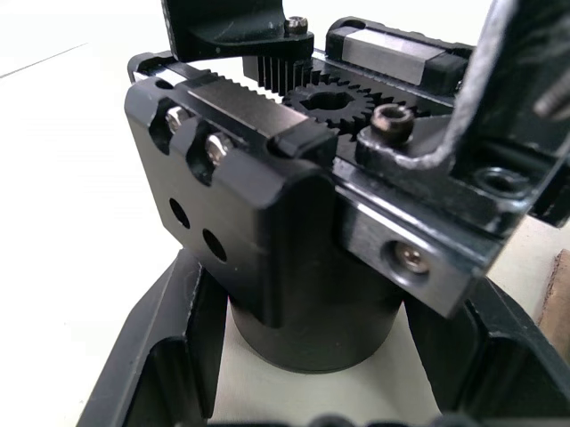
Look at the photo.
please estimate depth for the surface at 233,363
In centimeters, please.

about 9.0 centimeters

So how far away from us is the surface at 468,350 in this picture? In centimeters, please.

about 6.2 centimeters

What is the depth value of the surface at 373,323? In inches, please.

about 3.0 inches

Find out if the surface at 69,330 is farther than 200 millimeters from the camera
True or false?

false

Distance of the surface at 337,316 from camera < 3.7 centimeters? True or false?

false

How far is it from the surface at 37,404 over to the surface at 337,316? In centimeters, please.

about 7.3 centimeters

